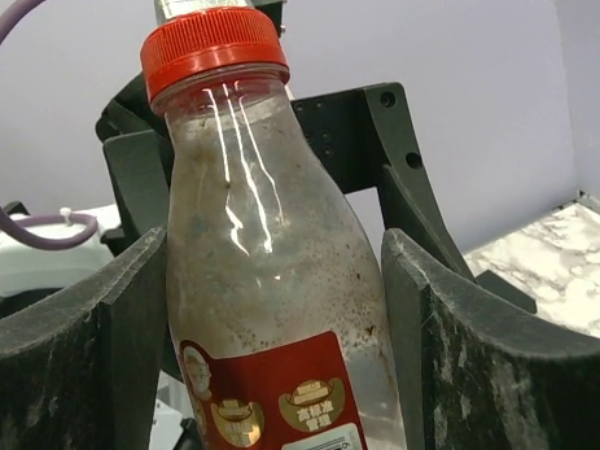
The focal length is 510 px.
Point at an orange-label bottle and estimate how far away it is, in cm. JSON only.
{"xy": [276, 413], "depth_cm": 11.2}
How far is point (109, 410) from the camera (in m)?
0.10
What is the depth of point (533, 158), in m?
0.93
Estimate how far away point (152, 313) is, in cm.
12.3
